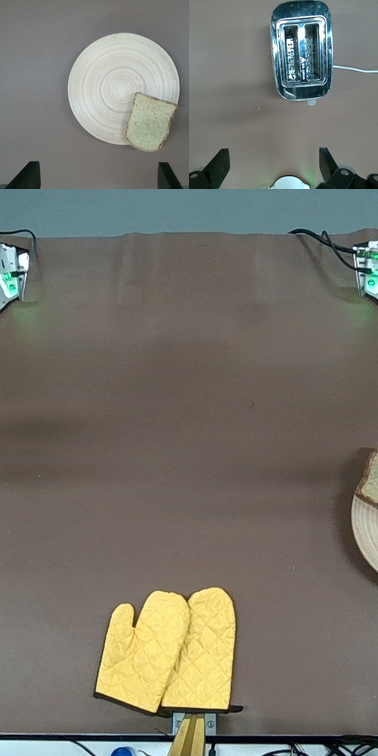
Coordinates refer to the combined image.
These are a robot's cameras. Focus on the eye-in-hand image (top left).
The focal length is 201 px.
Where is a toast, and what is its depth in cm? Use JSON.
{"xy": [151, 122], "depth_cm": 53.4}
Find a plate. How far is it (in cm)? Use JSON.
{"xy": [115, 83], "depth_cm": 57.2}
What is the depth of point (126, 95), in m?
0.573
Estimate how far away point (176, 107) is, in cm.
51.8
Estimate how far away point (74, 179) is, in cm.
61.2
